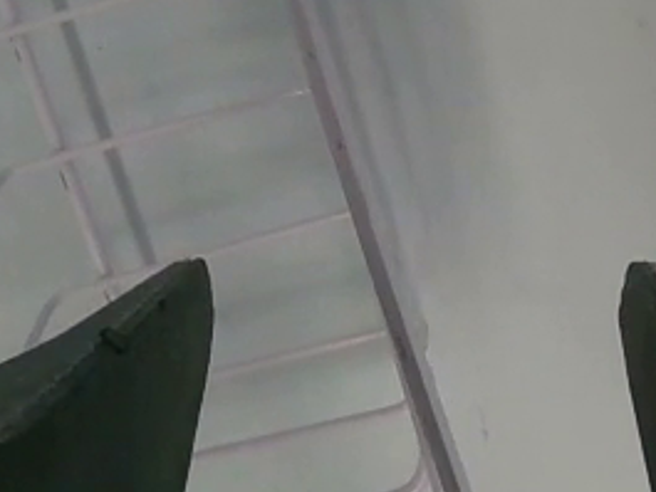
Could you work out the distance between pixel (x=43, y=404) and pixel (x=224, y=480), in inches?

7.6 inches

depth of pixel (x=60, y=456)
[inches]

3.7 inches

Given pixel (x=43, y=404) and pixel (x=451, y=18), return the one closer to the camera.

Pixel (x=43, y=404)

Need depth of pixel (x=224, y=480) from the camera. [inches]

11.0 inches

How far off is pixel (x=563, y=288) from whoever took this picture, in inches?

9.9 inches

